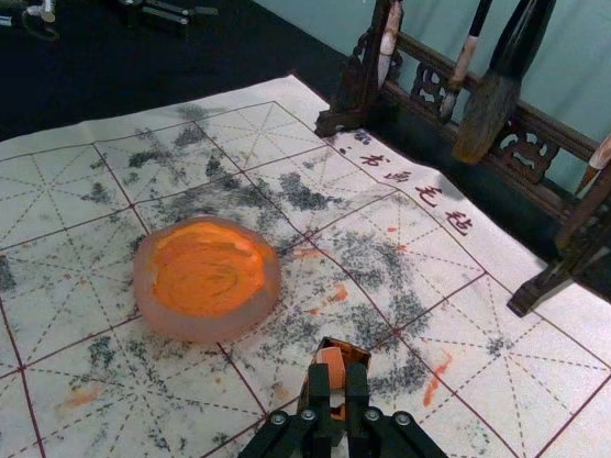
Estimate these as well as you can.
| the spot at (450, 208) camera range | 36.6 centimetres |
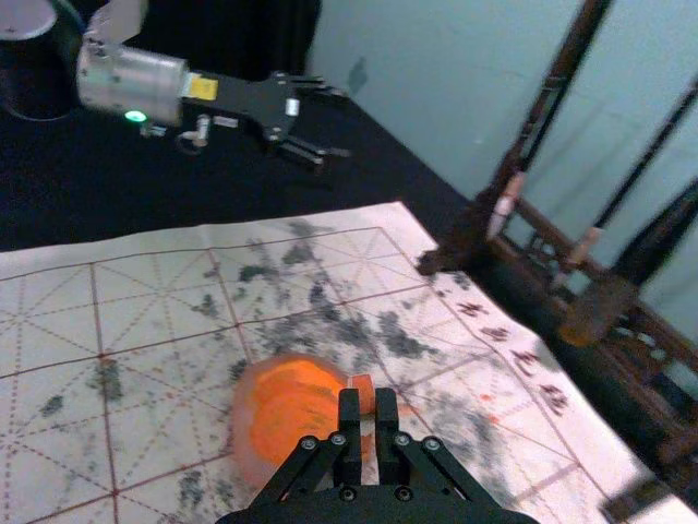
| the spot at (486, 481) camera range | 28.4 centimetres |
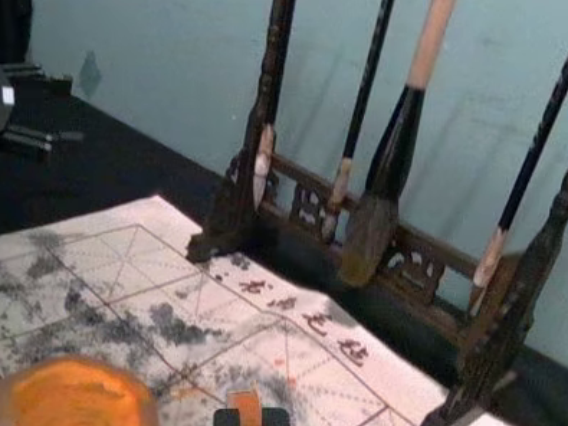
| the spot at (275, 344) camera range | 40.7 centimetres |
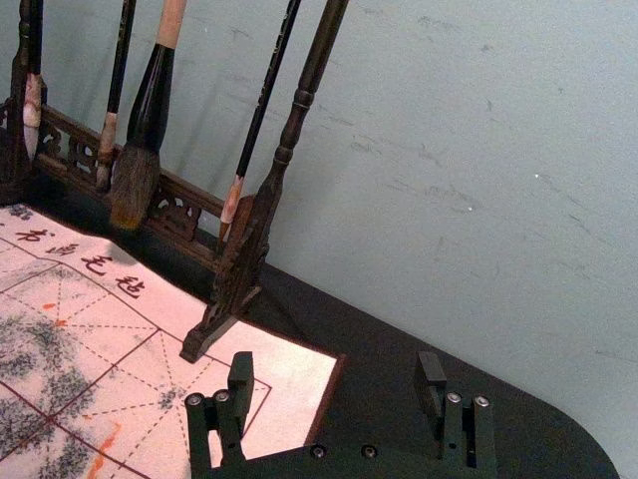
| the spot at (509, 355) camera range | 40.6 centimetres |
